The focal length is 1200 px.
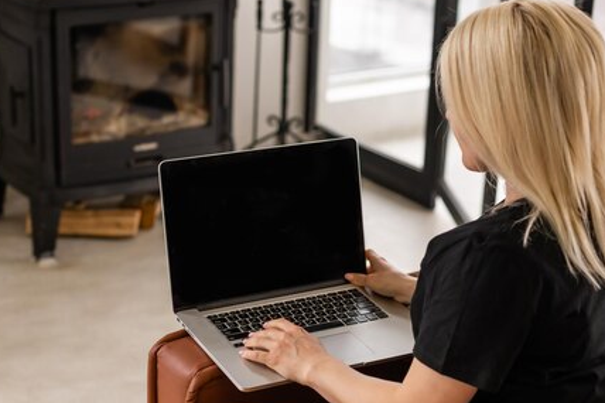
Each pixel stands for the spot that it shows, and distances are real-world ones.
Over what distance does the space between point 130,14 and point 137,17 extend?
3 centimetres

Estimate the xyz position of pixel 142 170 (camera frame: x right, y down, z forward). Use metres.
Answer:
(-0.50, -0.10, 3.73)

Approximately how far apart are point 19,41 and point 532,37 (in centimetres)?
230

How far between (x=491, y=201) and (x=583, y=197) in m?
2.02

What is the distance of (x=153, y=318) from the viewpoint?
10.9 feet

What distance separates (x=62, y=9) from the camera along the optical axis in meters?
3.40

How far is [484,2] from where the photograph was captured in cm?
385

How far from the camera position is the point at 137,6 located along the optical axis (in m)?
3.54

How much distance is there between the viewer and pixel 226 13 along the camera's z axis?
373cm

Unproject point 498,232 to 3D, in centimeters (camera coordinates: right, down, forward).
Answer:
(25, 4, 154)

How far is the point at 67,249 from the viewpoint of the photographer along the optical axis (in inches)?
148

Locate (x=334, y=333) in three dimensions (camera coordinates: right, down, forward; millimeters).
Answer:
(51, 211, 1920)

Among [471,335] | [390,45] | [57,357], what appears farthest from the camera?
[390,45]

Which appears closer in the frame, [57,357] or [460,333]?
[460,333]

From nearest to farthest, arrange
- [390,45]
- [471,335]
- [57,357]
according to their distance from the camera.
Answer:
[471,335]
[57,357]
[390,45]

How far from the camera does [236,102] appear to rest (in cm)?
440

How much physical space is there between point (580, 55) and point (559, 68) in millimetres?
38

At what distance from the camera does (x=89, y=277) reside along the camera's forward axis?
3.55m

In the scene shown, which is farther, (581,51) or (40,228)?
(40,228)

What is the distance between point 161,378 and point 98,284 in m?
1.68

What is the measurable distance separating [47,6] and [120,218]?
79cm

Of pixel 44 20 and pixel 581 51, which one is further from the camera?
pixel 44 20

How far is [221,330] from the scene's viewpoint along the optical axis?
188cm
